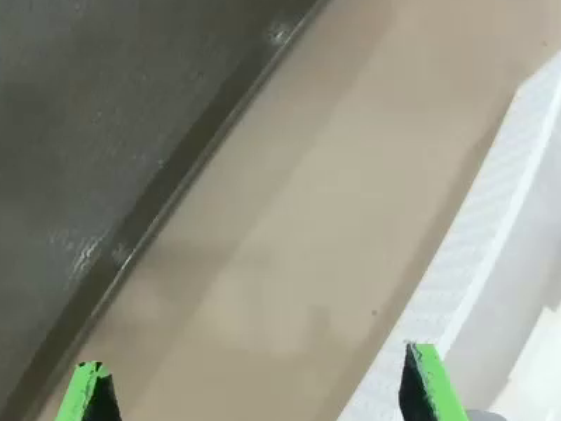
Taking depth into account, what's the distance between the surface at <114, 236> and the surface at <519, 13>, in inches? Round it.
~12in
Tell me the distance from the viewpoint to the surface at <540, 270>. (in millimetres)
~285mm
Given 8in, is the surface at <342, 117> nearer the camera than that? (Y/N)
N
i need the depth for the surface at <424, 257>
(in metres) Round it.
~0.27m
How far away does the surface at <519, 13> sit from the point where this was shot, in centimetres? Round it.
~31cm
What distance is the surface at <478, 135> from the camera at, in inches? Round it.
~11in
